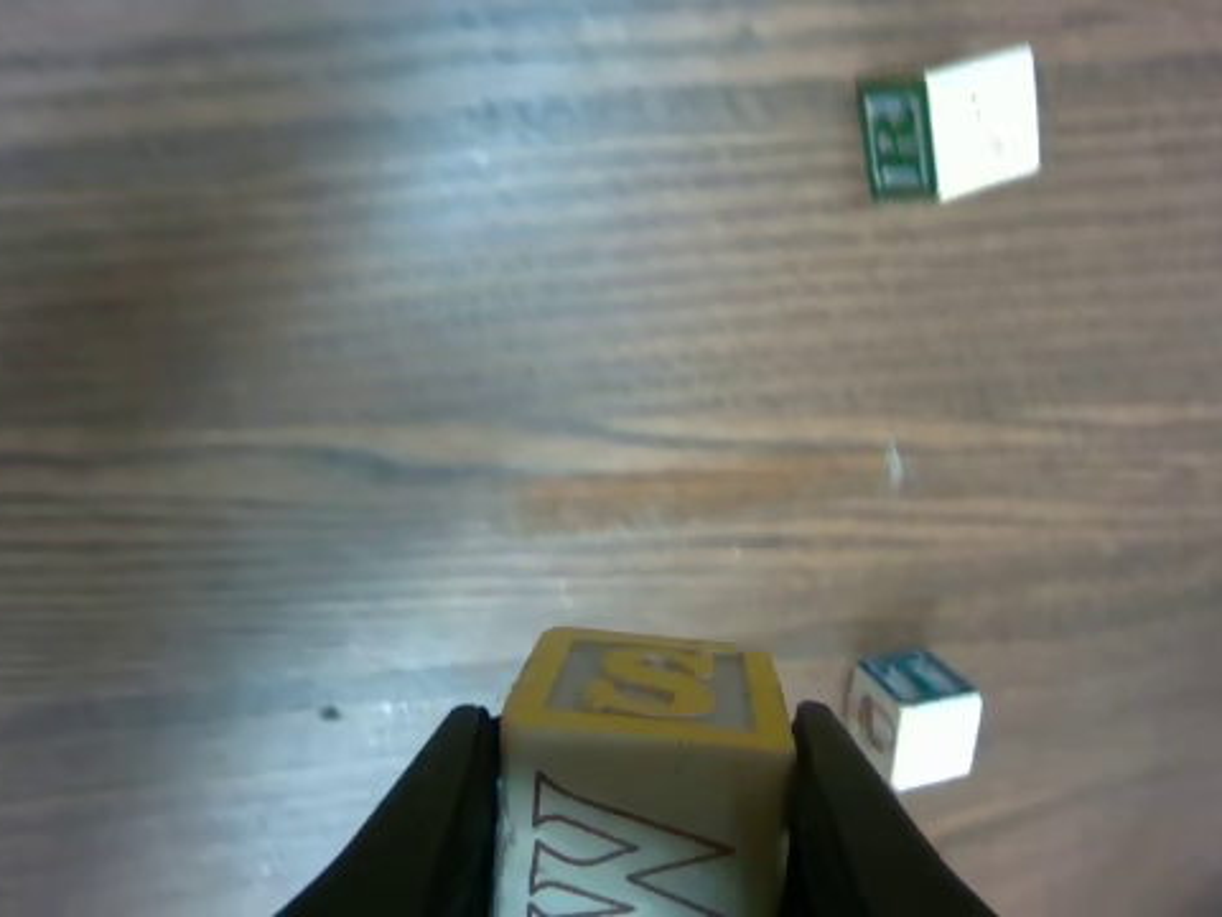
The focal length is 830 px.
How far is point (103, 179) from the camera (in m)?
0.18
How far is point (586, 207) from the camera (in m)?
0.21
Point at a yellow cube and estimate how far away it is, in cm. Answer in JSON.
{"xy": [645, 762], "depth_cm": 7.9}
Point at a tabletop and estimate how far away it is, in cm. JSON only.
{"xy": [309, 383], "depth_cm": 20.2}
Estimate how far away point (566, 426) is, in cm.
22.6
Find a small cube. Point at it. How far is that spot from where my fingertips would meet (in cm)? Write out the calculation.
Where the fingertips would meet: pixel (608, 753), depth ≈ 9.5 cm
Small cube: pixel (915, 719), depth ≈ 25.9 cm
Ahead = object depth - fingertip depth = 25.9 - 9.5 = 16.4 cm
Right of the fingertips ≈ 9.5 cm
Down from the fingertips ≈ 4.8 cm
Straight-line distance = √(ahead² + right² + down²) = √(16.4² + 9.5² + 4.8²) = 19.6 cm
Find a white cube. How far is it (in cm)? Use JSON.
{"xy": [958, 126], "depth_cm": 20.1}
